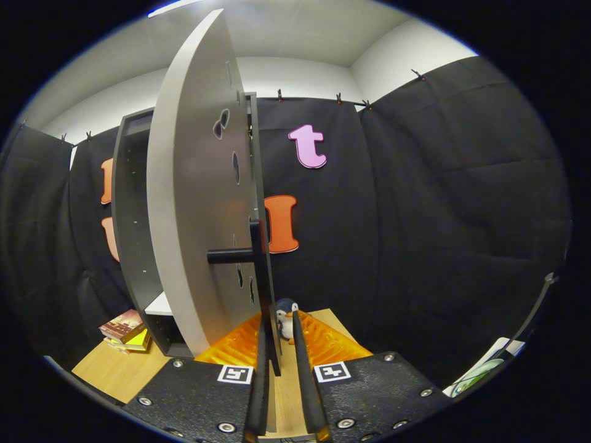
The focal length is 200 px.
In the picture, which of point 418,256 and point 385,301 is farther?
point 385,301

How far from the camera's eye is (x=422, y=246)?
84.1 cm

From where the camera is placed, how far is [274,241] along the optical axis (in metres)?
0.943

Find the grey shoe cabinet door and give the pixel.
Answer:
(194, 203)

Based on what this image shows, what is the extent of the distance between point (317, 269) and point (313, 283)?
9.0cm

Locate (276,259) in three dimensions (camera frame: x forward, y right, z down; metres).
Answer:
(0.960, -0.090, 0.214)

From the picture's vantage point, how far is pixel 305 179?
0.983 m

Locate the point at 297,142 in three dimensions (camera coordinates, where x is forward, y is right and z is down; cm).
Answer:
(96.9, 1.4, -46.8)

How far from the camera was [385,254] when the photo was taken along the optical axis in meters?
1.038

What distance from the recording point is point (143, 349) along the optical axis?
430 mm

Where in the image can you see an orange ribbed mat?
(333,344)

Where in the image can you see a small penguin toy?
(286, 320)

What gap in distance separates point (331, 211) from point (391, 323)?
854mm

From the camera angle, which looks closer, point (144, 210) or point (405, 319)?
point (144, 210)

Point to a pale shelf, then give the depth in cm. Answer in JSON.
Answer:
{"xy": [160, 304], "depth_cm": 42.3}

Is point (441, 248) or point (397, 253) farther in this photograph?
point (397, 253)

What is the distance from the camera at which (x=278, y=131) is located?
95.3 centimetres

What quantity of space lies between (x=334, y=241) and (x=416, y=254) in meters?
0.438

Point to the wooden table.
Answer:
(117, 369)

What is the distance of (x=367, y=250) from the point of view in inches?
41.23

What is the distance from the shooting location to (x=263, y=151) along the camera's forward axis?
93.8cm

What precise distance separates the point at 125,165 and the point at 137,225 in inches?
8.01
